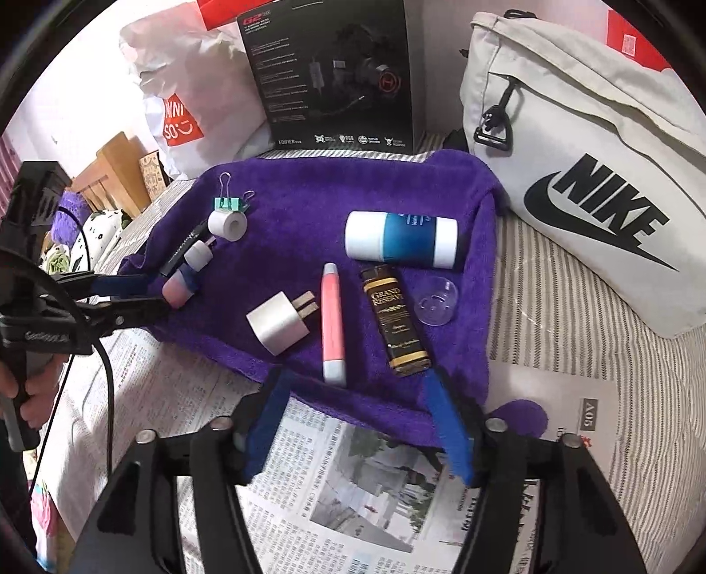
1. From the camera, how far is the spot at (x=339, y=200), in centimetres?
~25.7 cm.
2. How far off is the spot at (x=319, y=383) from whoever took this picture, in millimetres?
~124 mm.
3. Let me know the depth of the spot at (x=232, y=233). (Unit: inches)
~9.5 in.
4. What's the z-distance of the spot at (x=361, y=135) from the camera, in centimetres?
~31.2 cm.
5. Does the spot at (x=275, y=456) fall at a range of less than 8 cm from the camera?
No.
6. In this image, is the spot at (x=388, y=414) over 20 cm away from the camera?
No.
